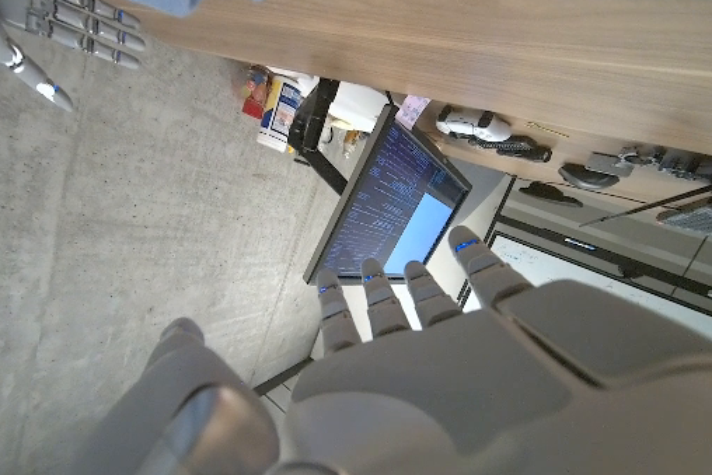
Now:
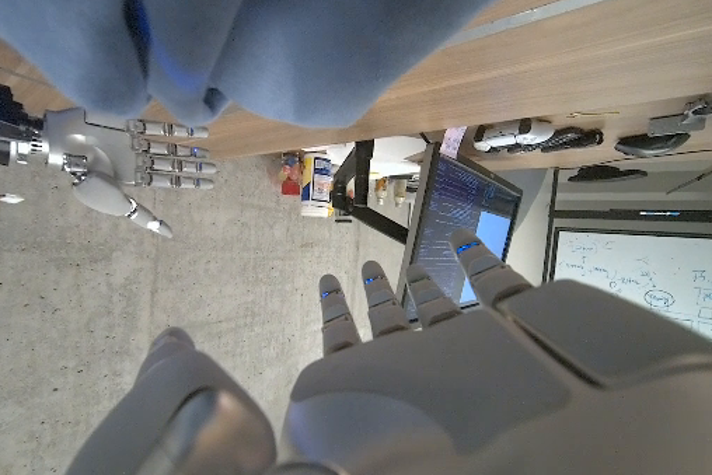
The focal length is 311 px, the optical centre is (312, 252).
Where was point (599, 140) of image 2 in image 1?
[546, 158]
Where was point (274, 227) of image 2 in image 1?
[227, 145]
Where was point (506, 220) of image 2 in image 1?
[448, 209]
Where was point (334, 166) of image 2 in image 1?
[301, 99]
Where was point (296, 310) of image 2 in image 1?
[234, 238]
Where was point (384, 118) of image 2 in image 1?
[348, 59]
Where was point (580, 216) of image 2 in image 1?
[517, 226]
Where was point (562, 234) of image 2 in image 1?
[498, 238]
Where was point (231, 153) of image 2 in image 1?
[186, 43]
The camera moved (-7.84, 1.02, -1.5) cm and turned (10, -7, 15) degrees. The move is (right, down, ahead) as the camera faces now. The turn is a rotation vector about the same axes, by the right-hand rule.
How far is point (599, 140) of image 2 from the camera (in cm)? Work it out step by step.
Same point in image 1: (546, 158)
Lens distortion: small, but non-square pixels can throw off triangulation
Depth ≈ 72.5 cm
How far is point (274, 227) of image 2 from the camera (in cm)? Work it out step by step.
Same point in image 1: (227, 145)
Lens distortion: small, but non-square pixels can throw off triangulation
Depth ≈ 128.8 cm
